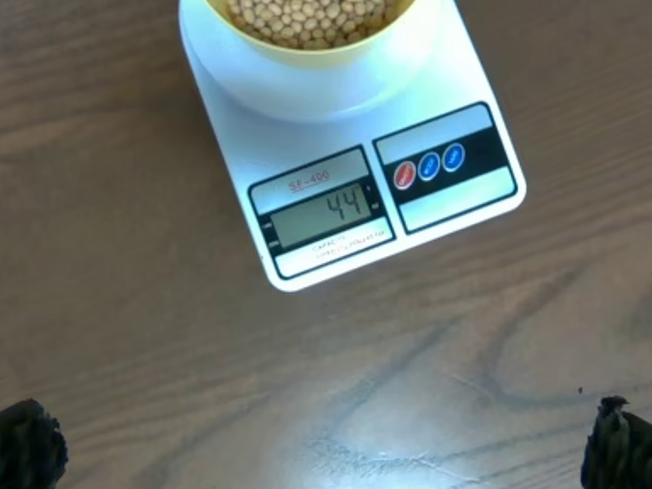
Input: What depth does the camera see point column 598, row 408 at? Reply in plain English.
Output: Relative to the camera, point column 598, row 408 sits at a depth of 30.5 cm.
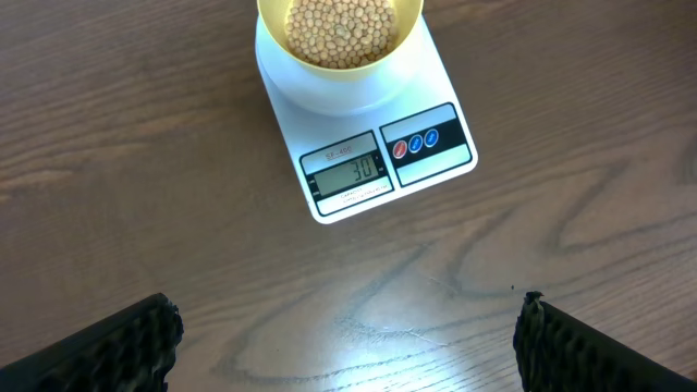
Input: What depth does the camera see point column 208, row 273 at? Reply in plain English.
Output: Relative to the camera, point column 208, row 273 sits at a depth of 31.4 cm.
